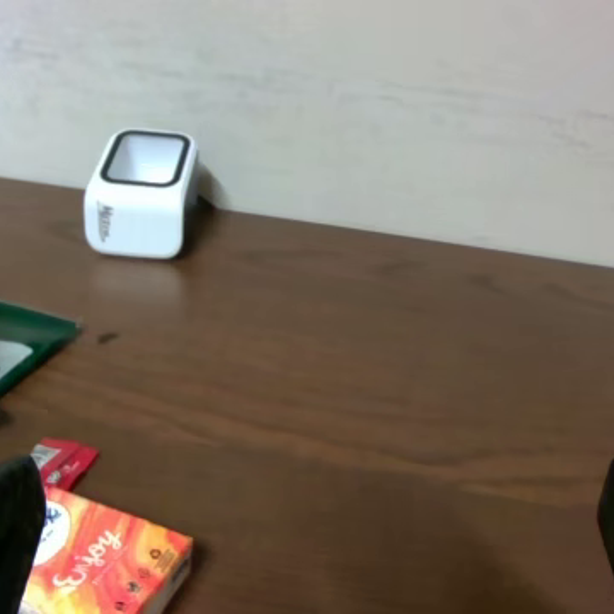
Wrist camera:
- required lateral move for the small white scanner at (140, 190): Left.
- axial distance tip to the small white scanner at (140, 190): 0.41 m.
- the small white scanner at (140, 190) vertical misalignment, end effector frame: Down 0.04 m.
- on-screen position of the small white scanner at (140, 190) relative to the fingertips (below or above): Above.
